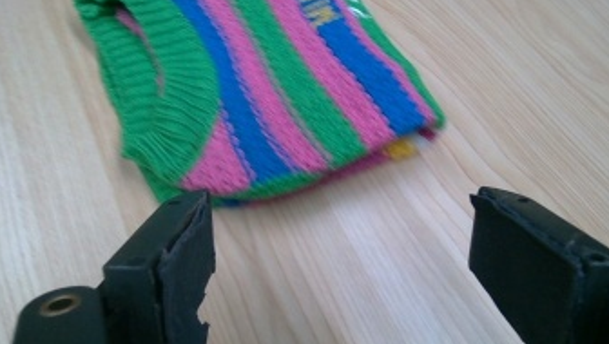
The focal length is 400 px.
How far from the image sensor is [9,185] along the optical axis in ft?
0.49

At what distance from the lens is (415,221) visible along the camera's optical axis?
0.554ft

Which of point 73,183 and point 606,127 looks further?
point 606,127

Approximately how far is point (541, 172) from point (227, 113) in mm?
155

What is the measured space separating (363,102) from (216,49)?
73mm

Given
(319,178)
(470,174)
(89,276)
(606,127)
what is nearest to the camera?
(89,276)

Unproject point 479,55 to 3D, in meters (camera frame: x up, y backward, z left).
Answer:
(0.069, -0.233, -0.104)

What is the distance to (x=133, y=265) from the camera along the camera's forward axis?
0.07m

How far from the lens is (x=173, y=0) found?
200 mm

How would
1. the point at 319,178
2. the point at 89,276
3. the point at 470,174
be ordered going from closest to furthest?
the point at 89,276 < the point at 319,178 < the point at 470,174

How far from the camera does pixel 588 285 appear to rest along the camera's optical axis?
64 millimetres

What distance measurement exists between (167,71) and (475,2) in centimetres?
20.2

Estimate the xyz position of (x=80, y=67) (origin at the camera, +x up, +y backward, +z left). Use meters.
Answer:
(0.048, -0.183, 0.103)

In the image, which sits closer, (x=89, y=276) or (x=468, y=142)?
(x=89, y=276)

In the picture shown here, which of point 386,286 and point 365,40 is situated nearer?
point 386,286

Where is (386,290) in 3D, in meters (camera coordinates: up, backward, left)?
(-0.046, -0.152, -0.032)

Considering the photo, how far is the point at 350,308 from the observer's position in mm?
147

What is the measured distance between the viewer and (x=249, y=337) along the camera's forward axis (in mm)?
138

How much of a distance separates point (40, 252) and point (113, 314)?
3.83 inches

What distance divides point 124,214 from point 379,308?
104 mm

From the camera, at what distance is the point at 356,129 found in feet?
0.56

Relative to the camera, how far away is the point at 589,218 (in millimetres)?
185

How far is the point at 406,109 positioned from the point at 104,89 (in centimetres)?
13.6
